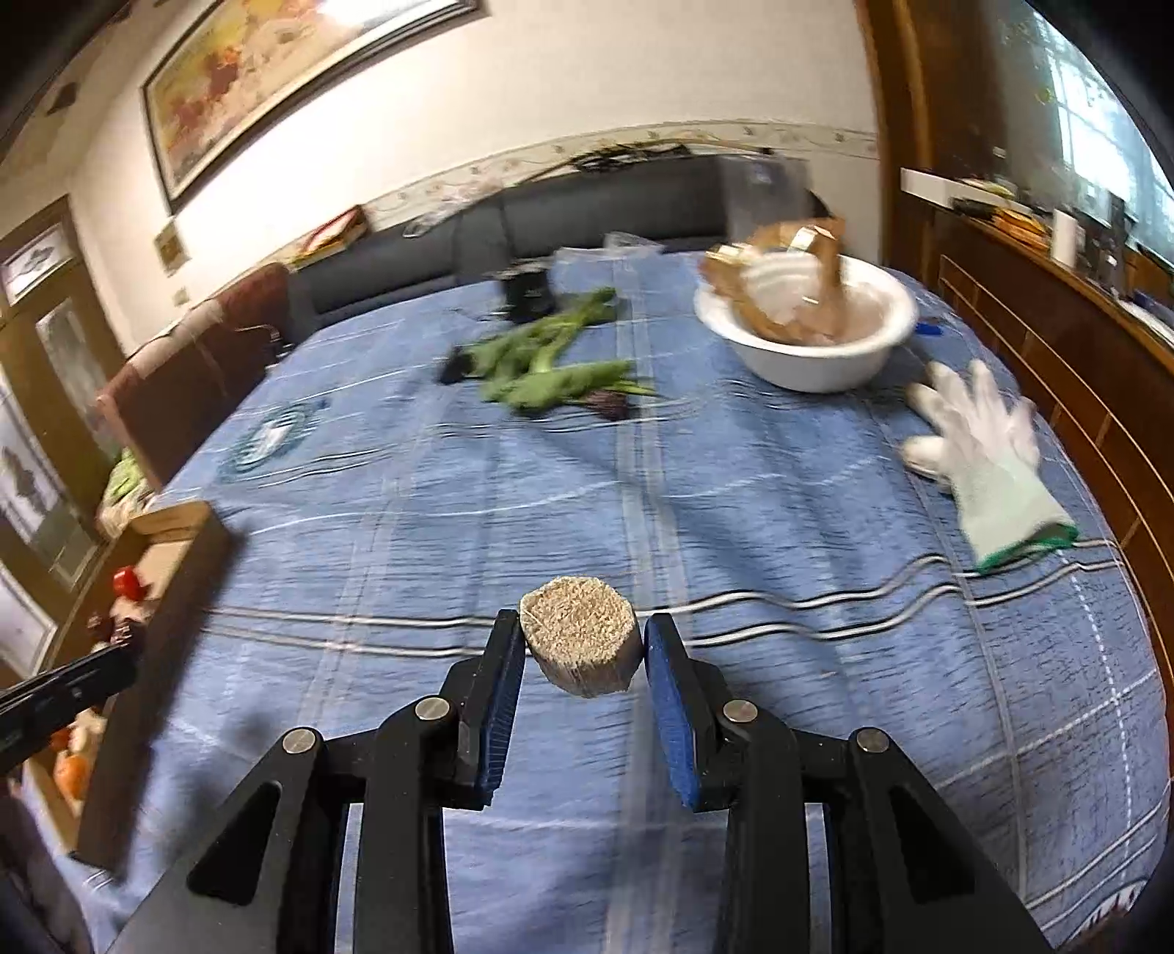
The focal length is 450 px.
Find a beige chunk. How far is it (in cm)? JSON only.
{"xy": [580, 630], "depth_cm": 11.3}
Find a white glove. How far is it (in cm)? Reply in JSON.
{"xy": [963, 452], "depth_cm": 16.4}
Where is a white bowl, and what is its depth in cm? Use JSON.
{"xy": [829, 369], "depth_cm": 22.3}
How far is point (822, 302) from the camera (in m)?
0.222
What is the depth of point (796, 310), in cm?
24.5
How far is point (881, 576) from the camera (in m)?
0.160
